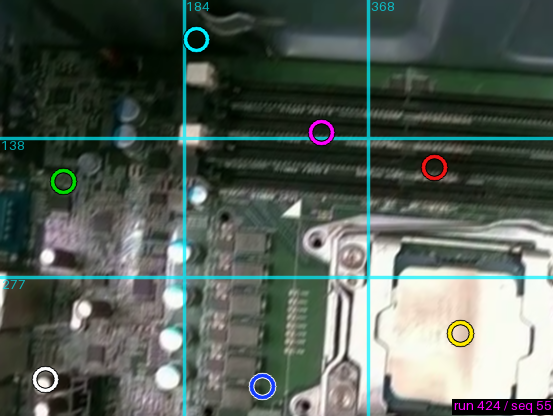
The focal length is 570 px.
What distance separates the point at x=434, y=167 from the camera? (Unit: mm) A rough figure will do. 190 millimetres
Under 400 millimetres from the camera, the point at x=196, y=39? Yes
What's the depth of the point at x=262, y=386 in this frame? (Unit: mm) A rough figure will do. 190 millimetres
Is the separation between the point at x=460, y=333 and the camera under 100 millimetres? No
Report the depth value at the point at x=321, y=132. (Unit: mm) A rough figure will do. 197 millimetres
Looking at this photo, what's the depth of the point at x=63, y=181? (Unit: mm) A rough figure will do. 211 millimetres
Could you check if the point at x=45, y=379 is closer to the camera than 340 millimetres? Yes
